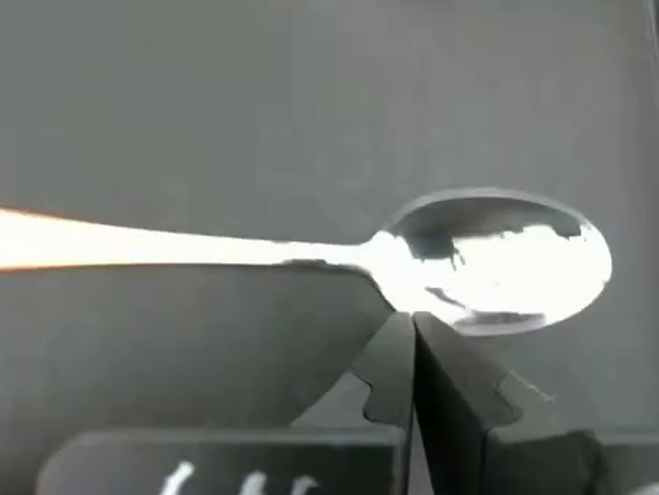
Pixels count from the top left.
What's the z-distance of the spoon near x=492, y=262 from the camera (cm)? Digits only.
Answer: 12.2
What's the distance to the spot at pixel x=480, y=366 from the camera position (cm)? Digits only.
Answer: 7.3
